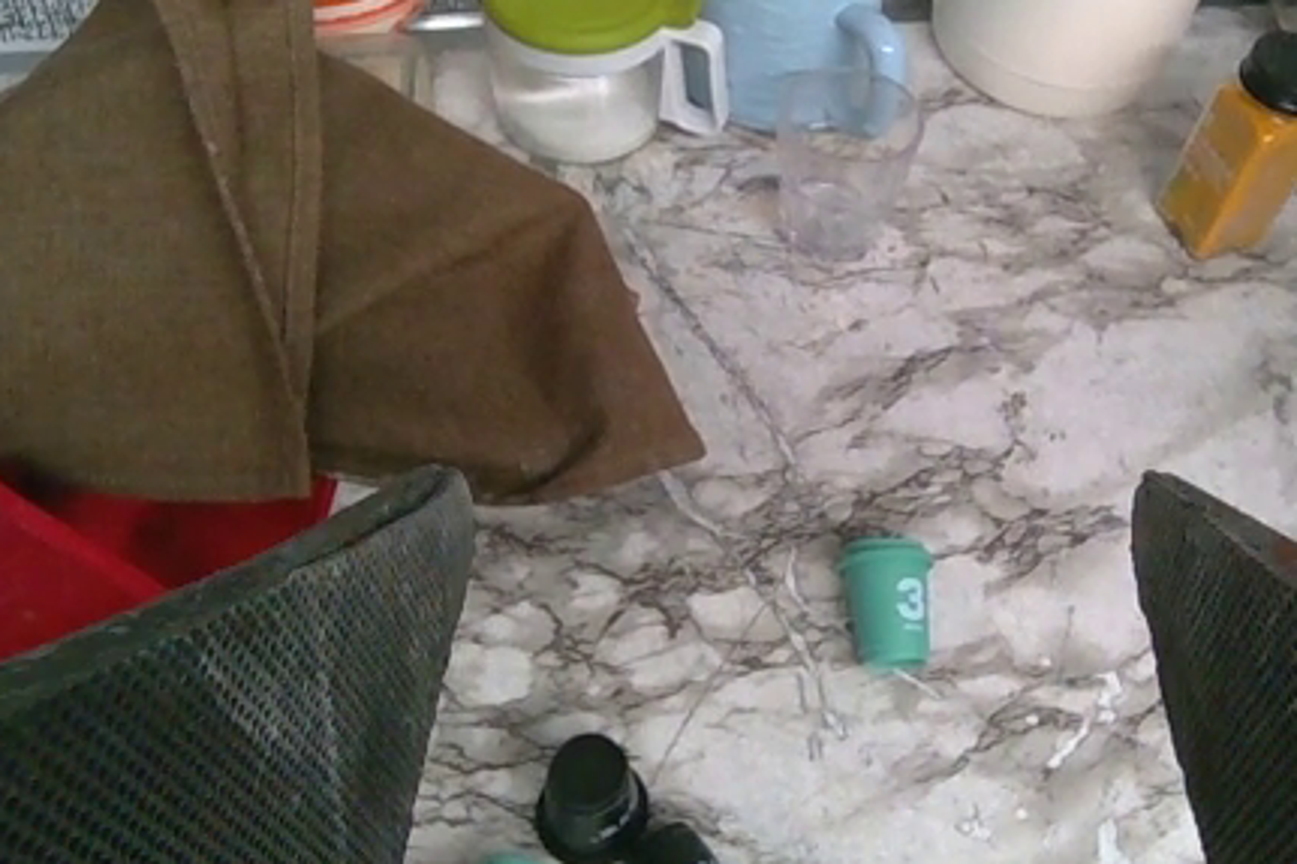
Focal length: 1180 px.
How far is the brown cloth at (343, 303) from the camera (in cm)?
41.6
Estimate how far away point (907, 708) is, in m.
0.425
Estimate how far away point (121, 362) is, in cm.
41.1
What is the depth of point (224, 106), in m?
0.397
